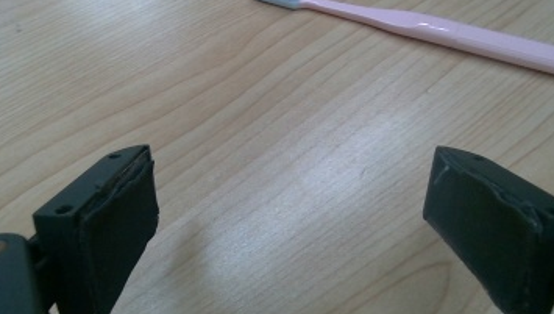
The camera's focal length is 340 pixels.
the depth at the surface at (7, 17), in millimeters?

178 mm

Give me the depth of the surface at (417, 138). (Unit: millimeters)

138 mm

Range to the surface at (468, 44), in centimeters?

15.7 cm

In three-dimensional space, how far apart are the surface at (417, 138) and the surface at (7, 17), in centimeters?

21.5 cm

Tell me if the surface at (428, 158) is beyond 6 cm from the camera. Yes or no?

Yes

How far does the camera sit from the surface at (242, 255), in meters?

0.116 m

